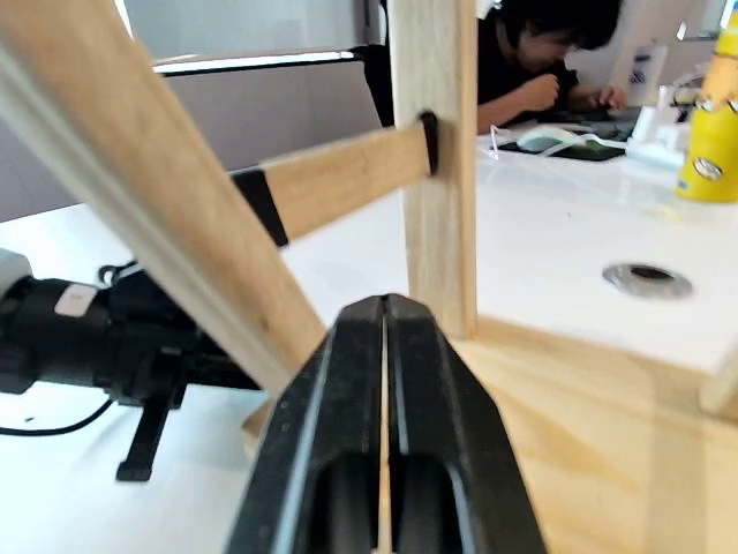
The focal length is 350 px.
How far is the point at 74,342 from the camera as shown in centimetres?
15.4

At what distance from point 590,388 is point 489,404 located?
15.6 cm

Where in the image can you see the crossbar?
(345, 169)

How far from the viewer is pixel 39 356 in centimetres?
15.1

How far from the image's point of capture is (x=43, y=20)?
72 mm

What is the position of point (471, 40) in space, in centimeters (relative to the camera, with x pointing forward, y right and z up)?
(16.1, 4.5, 11.7)

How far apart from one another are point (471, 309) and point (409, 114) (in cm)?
11.9

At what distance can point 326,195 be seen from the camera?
149mm

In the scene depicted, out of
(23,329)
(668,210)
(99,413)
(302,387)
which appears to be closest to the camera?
(302,387)

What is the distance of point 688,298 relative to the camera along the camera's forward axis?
260mm

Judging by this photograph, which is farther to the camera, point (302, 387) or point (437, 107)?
point (437, 107)

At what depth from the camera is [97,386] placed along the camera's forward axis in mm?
161

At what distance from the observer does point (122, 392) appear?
0.529 feet

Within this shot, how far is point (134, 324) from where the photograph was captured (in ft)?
0.52

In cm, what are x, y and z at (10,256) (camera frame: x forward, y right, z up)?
(15.8, -16.6, 1.7)

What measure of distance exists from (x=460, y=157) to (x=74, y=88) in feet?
0.51

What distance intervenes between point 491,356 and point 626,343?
8.9 centimetres

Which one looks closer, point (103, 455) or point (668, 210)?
point (103, 455)
